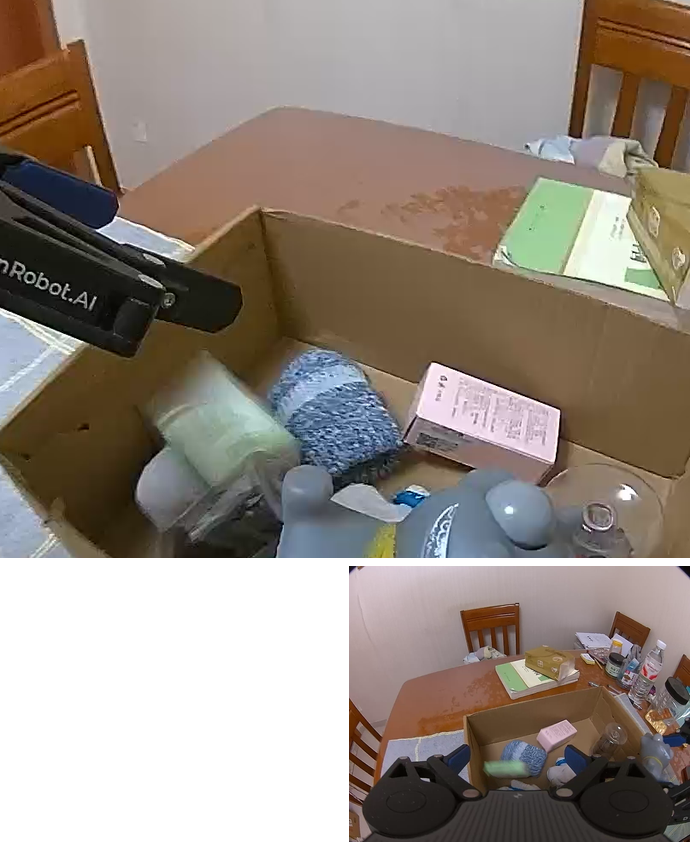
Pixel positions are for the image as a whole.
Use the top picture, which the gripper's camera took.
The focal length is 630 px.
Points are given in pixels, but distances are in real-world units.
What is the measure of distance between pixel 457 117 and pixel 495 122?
89 mm

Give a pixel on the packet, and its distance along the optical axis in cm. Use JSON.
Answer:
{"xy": [224, 420], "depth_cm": 31.7}

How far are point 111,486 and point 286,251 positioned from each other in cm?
17.4

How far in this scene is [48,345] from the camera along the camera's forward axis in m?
0.469

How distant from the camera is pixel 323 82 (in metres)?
1.467

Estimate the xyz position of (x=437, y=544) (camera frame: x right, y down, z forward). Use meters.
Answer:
(0.016, 0.047, 0.105)

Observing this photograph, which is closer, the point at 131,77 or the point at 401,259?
the point at 401,259

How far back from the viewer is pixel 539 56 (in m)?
1.138

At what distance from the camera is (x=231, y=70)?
1.614m

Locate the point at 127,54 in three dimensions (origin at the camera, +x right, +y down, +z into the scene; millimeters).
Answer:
(-679, -718, 1811)

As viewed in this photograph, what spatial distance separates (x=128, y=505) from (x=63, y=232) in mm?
235

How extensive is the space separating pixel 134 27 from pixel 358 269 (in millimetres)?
1691

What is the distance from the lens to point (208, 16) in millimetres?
1552

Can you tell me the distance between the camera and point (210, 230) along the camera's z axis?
1.919 feet

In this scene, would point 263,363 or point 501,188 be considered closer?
point 263,363

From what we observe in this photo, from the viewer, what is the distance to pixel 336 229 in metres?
0.361

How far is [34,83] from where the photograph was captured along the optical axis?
790 mm

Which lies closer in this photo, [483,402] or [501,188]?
[483,402]
